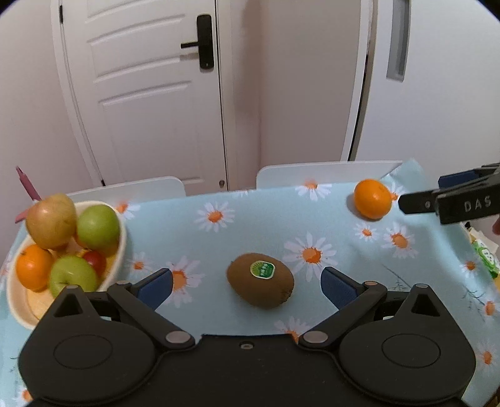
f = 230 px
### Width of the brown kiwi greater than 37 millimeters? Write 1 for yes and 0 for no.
1

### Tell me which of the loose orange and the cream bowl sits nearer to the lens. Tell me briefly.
That's the cream bowl.

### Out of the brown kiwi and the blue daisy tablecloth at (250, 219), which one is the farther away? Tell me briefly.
The blue daisy tablecloth lies farther out.

